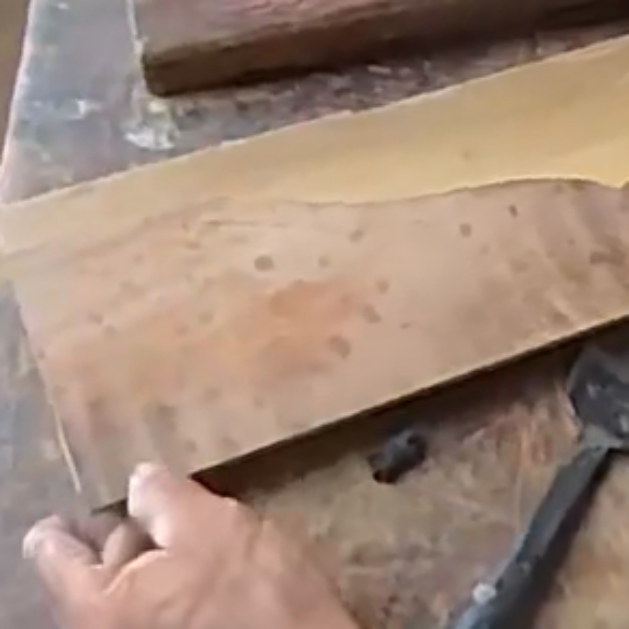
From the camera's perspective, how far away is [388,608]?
1.770ft

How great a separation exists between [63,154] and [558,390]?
0.877 feet

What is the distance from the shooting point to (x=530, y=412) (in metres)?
0.58

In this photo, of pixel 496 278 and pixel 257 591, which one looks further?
pixel 496 278

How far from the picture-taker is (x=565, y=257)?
1.899 ft

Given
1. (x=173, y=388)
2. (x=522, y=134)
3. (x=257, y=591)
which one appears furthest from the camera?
(x=522, y=134)

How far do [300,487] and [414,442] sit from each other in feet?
0.18

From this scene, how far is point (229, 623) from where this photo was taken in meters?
0.43

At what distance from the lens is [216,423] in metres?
0.54

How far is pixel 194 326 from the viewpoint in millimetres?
554

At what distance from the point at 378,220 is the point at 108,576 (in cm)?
21.4

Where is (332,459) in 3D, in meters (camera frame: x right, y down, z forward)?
(0.008, 0.065, 0.560)

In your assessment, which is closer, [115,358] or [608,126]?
[115,358]

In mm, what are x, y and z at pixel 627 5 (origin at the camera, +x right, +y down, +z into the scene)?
(169, -166, 653)

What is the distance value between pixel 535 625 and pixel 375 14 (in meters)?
0.30

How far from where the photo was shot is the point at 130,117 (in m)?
0.62

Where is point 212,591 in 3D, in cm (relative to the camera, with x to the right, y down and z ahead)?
(-3.6, 9.6, 43.9)

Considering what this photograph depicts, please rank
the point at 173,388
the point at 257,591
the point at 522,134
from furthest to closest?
the point at 522,134 > the point at 173,388 > the point at 257,591

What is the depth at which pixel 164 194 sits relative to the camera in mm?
582

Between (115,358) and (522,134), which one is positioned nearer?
(115,358)

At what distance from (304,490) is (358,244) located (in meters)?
0.11

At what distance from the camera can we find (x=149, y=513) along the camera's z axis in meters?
0.48

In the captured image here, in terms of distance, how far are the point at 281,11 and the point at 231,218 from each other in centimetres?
11.1
